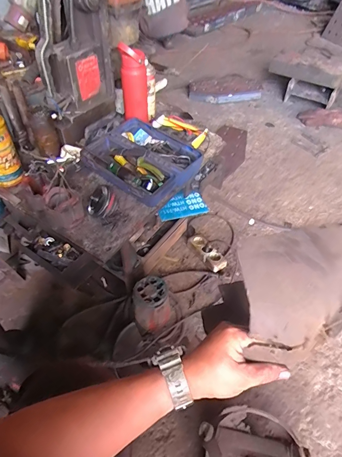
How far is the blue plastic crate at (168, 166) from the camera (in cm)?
93.6
